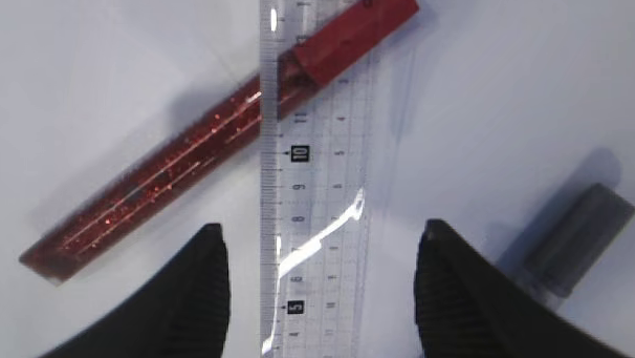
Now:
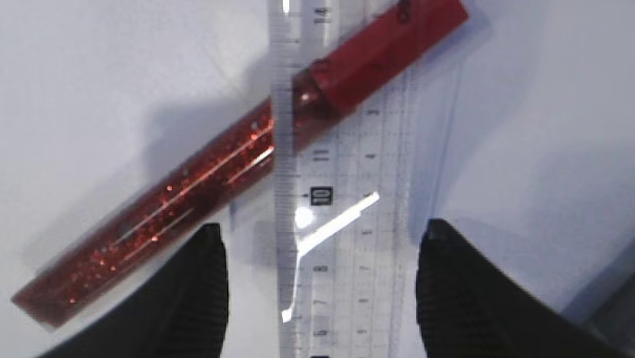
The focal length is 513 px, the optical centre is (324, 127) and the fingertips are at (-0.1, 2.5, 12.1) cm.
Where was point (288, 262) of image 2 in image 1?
[270, 213]
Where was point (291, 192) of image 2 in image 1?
[275, 150]
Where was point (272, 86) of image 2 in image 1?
[261, 58]
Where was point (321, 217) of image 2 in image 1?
[300, 172]
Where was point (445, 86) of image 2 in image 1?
[402, 68]
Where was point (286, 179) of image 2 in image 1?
[271, 138]
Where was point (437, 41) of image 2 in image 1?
[395, 26]
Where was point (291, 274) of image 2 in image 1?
[273, 224]
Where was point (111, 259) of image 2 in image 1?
[116, 217]
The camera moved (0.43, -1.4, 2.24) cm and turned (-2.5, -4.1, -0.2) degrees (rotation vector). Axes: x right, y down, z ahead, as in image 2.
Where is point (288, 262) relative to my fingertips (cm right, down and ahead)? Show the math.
In image 1: (270, 213)
Lens distortion: small
Corrected for the turn = (270, 213) rotated by (2.5, 4.1, 0.2) degrees = (307, 190)
Parallax in y = 190 - 262 = -72 px
Pixels from centre = 190 - 127 = 63 px
Depth = (focal length * move down - pixels from centre * move ahead) / parallax = (513 * (-1.4) - 63 * 2.24) / (-72) = (-718.2 - 141.12) / (-72) = -859.32 / (-72) = 11.9 cm
Right of the camera = (x - centre x) * depth / focal length = (288 - 324) * 11.9 / 513 = -0.8 cm
Down from the camera = (y - centre y) * depth / focal length = (262 - 127) * 11.9 / 513 = 3.1 cm
From the fingertips = (right, down, depth) - fingertips = (-0.8, 3.1, 11.9) - (-0.1, 2.5, 12.1) = (-0.7, 0.6, -0.2) cm
Would closing now pinch that exact spot? yes
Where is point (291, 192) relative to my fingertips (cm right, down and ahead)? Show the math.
In image 1: (275, 150)
Lens distortion: small
Corrected for the turn = (275, 150) rotated by (2.5, 4.1, 0.2) degrees = (312, 127)
Parallax in y = 127 - 192 = -65 px
Pixels from centre = 127 - 127 = 0 px
Depth = (focal length * move down - pixels from centre * move ahead) / parallax = (513 * (-1.4) - 0 * 2.24) / (-65) = (-718.2 - 0) / (-65) = -718.2 / (-65) = 11.0 cm
Right of the camera = (x - centre x) * depth / focal length = (291 - 324) * 11.0 / 513 = -0.7 cm
Down from the camera = (y - centre y) * depth / focal length = (192 - 127) * 11.0 / 513 = 1.4 cm
From the fingertips = (right, down, depth) - fingertips = (-0.7, 1.4, 11.0) - (-0.1, 2.5, 12.1) = (-0.6, -1.1, -1.1) cm
Would closing now pinch that exact spot? maybe
